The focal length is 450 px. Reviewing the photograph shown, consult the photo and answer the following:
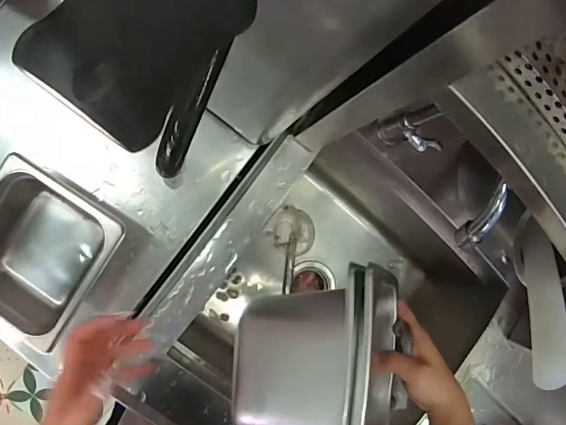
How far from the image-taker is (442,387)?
1.295 feet

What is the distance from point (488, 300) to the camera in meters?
0.860

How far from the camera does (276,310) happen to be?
328 millimetres

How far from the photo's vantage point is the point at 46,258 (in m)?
0.511

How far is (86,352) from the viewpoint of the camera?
12.45 inches

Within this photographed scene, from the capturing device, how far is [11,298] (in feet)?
1.543

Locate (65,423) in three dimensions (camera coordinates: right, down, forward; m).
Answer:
(-0.152, 0.158, 0.276)

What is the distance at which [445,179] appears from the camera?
2.168ft

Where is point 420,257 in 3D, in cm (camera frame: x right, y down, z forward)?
(28.4, 8.7, 88.4)

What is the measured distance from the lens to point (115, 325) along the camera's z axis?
338mm

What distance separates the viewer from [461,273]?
2.823ft
